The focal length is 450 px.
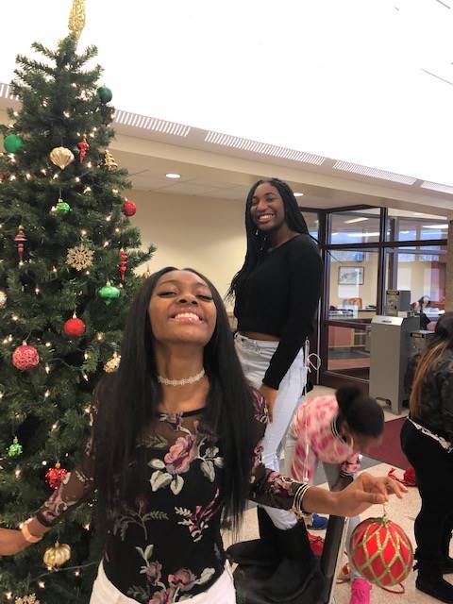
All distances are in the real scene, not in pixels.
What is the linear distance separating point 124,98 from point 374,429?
92.9 inches

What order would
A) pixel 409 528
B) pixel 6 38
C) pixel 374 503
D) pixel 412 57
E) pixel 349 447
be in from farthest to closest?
1. pixel 412 57
2. pixel 409 528
3. pixel 6 38
4. pixel 349 447
5. pixel 374 503

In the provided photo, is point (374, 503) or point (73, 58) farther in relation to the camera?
point (73, 58)

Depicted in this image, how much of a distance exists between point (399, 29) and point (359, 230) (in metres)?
3.41

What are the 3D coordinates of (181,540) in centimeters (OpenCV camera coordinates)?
(-10, 53, 99)

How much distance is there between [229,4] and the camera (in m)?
2.94

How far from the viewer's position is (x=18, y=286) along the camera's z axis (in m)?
1.49

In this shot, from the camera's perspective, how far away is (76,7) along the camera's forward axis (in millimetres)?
1600

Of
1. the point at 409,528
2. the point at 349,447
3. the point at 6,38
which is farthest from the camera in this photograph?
the point at 409,528

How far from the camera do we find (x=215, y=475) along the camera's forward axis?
3.29 feet

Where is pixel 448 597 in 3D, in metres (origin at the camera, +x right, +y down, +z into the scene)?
(1.08, 1.43, 2.17)

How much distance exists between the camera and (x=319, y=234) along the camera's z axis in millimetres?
7180

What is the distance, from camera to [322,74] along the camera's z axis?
3.53 metres

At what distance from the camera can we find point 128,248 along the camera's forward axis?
1.80 meters

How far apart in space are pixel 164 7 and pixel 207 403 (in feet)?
8.72

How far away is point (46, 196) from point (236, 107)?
77.8 inches

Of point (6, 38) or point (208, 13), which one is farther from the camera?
point (208, 13)

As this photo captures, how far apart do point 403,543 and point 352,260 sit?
20.7 feet

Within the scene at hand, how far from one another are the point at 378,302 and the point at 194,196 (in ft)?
10.3

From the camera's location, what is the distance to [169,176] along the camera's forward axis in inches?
187

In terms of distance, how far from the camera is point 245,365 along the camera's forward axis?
1704mm

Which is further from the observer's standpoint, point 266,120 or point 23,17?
point 266,120

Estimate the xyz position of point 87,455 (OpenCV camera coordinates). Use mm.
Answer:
(-330, 363, 1061)
